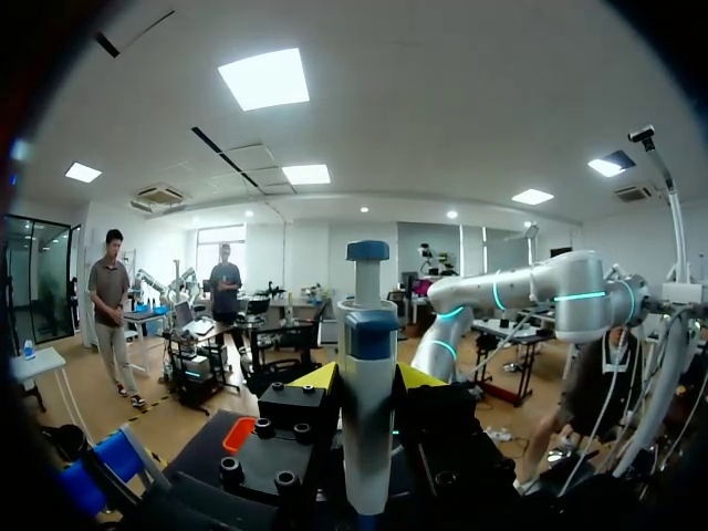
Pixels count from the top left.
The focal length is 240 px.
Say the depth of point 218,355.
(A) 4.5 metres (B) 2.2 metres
B
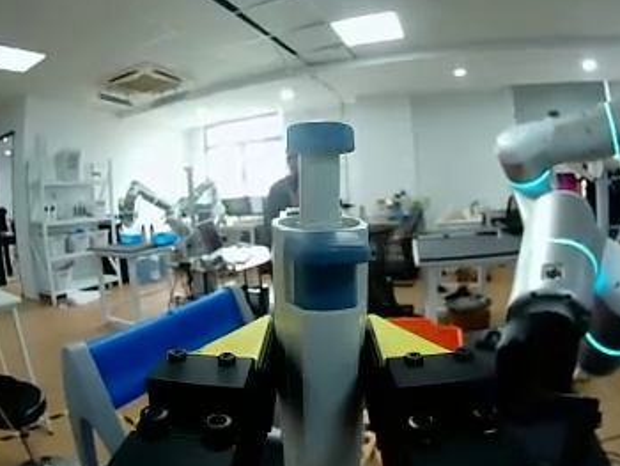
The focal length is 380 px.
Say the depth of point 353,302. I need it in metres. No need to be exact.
0.1 metres
